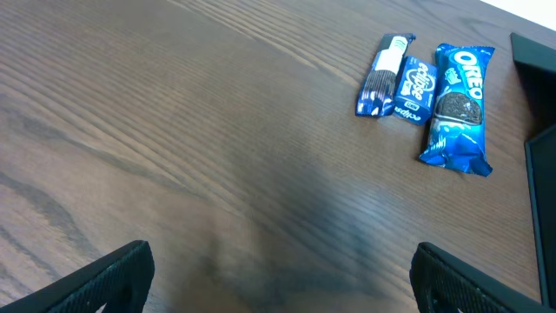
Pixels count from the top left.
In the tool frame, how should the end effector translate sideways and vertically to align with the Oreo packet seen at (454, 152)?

It's 14.4 cm right and 2.6 cm down.

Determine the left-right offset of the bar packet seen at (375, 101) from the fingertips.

It comes to 8.8 cm right.

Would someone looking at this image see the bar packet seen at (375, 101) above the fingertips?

Yes.

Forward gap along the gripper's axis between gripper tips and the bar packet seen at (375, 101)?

Estimated 18.4 cm.

